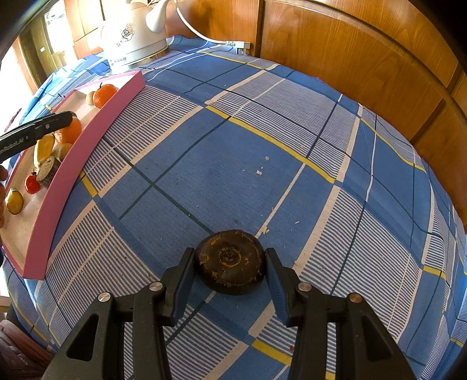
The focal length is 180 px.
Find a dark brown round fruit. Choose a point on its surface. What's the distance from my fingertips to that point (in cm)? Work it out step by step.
Where the fingertips would meet: pixel (231, 253), depth: about 12.9 cm
Dark brown round fruit: pixel (230, 261), depth: about 10.5 cm
Ahead = object depth - fingertip depth = 10.5 - 12.9 = -2.4 cm
Right of the fingertips: about -0.1 cm
Down from the fingertips: about -0.2 cm
Total distance = sqrt(ahead^2 + right^2 + down^2) = sqrt((-2.4)^2 + (-0.1)^2 + (-0.2)^2) = 2.4 cm
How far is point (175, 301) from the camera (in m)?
0.068
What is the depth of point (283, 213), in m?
0.139
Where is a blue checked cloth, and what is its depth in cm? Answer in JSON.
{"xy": [262, 131], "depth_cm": 17.5}
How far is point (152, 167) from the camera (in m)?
0.152
